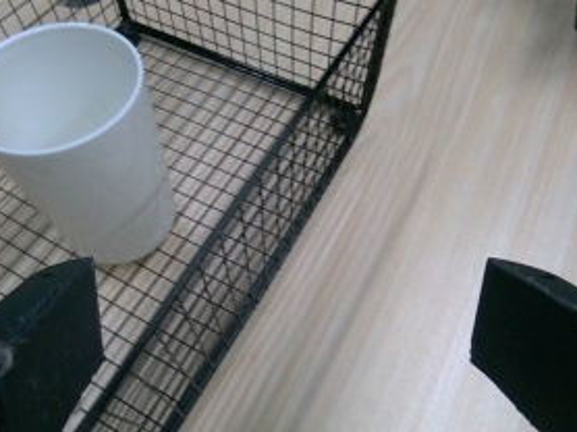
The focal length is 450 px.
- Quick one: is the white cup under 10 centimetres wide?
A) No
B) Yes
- B) Yes
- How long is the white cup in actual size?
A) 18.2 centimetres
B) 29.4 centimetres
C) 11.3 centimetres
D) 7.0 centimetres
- C) 11.3 centimetres
